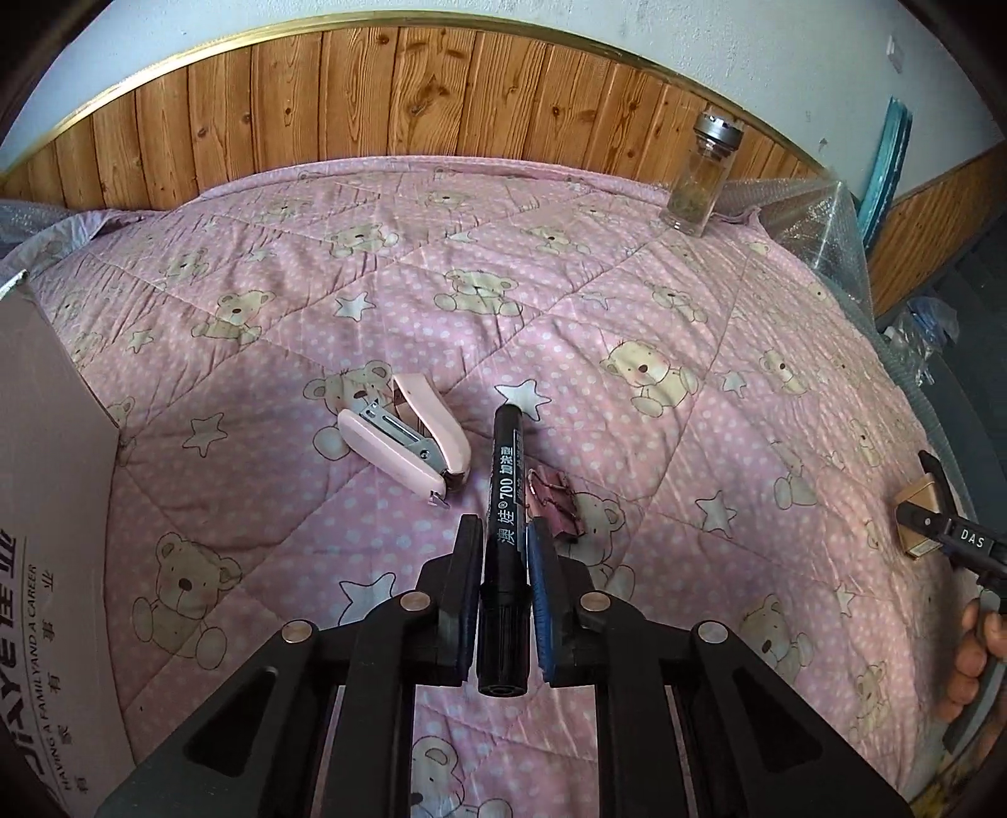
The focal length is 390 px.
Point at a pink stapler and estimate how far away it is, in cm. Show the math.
Location: (414, 438)
Opposite edges: (379, 467), (454, 418)
Size in the image = √((454 − 379)² + (467 − 418)²) = 90 px
True size ≈ 3.8 cm
Depth = focal length × true size ÷ size in the image = 390 × 3.8 ÷ 90 = 16.5 cm
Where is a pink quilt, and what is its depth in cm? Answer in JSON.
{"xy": [736, 441], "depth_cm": 21.2}
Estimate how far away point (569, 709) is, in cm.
11.8
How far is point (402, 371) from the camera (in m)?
0.204
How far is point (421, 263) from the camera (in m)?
0.272
